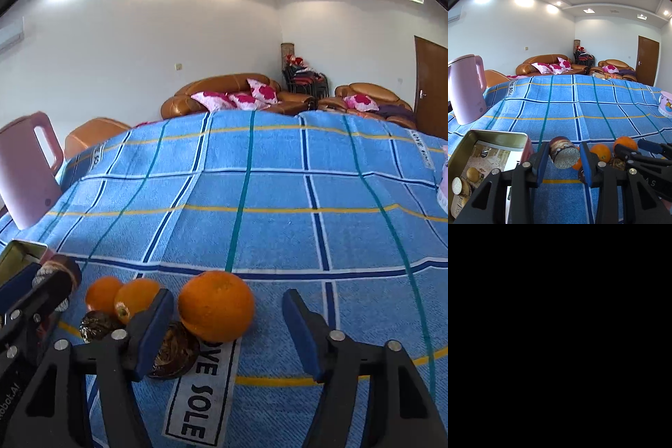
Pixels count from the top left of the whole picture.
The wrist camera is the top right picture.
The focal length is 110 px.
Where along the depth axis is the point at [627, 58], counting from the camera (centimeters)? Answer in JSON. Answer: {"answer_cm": 295.4}
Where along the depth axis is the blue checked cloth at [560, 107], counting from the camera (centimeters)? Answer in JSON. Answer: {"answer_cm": 30.7}
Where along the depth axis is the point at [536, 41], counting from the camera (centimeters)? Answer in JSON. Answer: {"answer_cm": 236.3}
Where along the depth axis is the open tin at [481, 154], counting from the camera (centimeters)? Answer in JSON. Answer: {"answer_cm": 15.7}
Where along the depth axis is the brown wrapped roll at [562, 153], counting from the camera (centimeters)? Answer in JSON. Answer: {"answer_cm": 10.6}
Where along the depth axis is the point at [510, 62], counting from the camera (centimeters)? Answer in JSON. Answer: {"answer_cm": 202.8}
